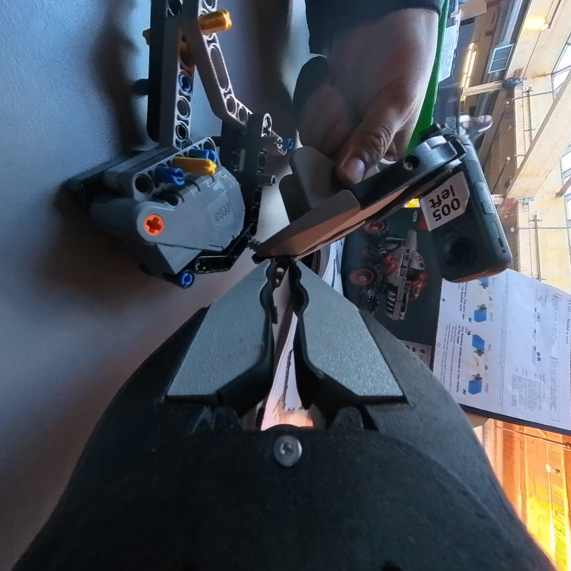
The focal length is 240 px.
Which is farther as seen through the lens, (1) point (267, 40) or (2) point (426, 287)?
(2) point (426, 287)

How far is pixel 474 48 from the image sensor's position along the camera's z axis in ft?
15.548

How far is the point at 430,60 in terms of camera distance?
14.6 cm

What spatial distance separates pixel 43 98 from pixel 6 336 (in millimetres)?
72

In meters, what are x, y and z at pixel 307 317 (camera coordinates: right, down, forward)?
(0.008, 0.012, 0.091)

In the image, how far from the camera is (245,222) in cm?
12.1

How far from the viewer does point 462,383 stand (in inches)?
16.89

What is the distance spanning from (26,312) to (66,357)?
0.020m

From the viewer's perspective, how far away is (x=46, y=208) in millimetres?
75

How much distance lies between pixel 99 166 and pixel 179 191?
3.1 centimetres

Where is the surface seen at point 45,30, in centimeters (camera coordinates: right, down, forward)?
(-7.0, -7.5, 7.0)

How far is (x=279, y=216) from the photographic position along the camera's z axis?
201 mm

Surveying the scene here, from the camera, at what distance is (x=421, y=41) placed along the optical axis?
5.48 inches

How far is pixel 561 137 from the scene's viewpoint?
172.26 inches

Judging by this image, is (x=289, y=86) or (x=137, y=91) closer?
(x=137, y=91)

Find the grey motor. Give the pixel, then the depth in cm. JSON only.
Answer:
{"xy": [185, 213], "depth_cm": 8.4}

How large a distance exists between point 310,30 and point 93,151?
0.188 m

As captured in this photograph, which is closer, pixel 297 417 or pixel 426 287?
pixel 297 417
